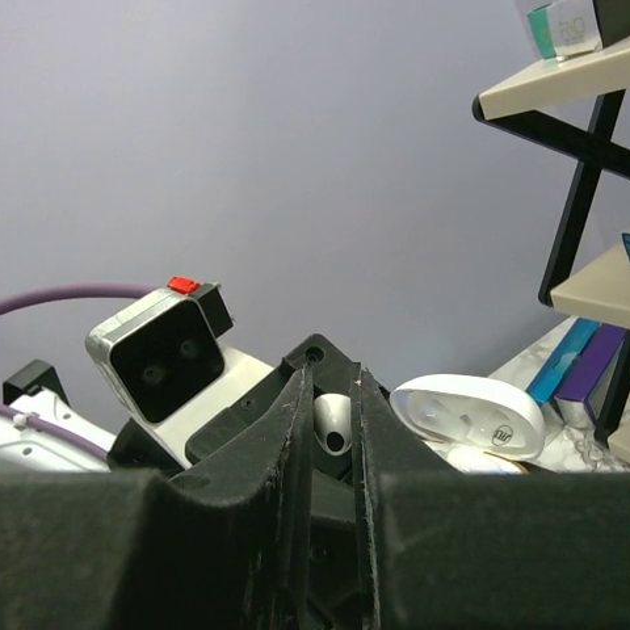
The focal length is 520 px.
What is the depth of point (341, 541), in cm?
16.9
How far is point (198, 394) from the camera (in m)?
0.220
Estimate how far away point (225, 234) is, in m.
0.701
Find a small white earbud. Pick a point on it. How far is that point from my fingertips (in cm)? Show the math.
Where the fingertips would meet: at (335, 386), depth: about 14.9 cm
Small white earbud: at (334, 433), depth: about 18.5 cm
Forward = object depth - fingertip depth = 18.5 - 14.9 = 3.6 cm
Right of the fingertips: about -0.2 cm
Down from the fingertips: about 2.2 cm
Distance = sqrt(forward^2 + right^2 + down^2) = sqrt(3.6^2 + (-0.2)^2 + 2.2^2) = 4.2 cm
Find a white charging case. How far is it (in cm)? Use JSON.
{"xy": [477, 412], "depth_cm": 14.8}
